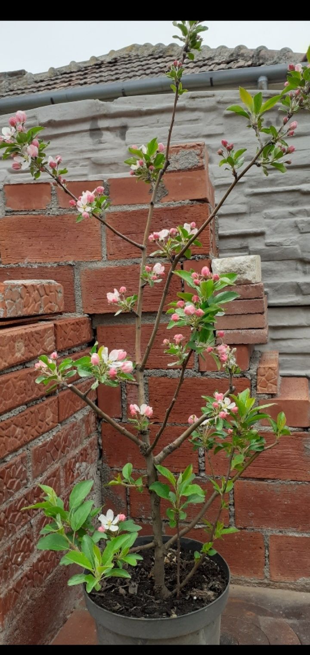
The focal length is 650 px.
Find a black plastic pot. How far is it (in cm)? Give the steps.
Pixel: (164, 627)
Edges: (97, 633), (225, 603)
Span in pixels = √((225 - 97)² + (633 - 603)²) = 131 px
Real span ≈ 24.8 cm
Distance = focal length · real span / span in pixels = 650 · 24.8 / 131 = 123.1 cm
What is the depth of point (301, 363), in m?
2.01
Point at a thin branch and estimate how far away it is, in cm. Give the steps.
Pixel: (171, 402)
Edges: (147, 453), (191, 350)
Span in pixels = √((191 - 147)² + (453 - 350)²) = 112 px
Real span ≈ 21.5 cm
Distance = focal length · real span / span in pixels = 650 · 21.5 / 112 = 124.8 cm
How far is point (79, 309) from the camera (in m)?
1.72
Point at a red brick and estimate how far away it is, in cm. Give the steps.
Pixel: (159, 223)
Edges: (106, 235), (207, 217)
Span in pixels = √((207 - 106)² + (235 - 217)²) = 103 px
Real span ≈ 26.3 cm
Distance = focal length · real span / span in pixels = 650 · 26.3 / 103 = 166.0 cm
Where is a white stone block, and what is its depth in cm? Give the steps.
Pixel: (240, 268)
Edges: (212, 264), (261, 271)
Span in pixels = √((261 - 212)² + (271 - 264)²) = 49 px
Real span ≈ 12.4 cm
Distance = focal length · real span / span in pixels = 650 · 12.4 / 49 = 164.5 cm
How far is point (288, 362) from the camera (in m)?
2.02
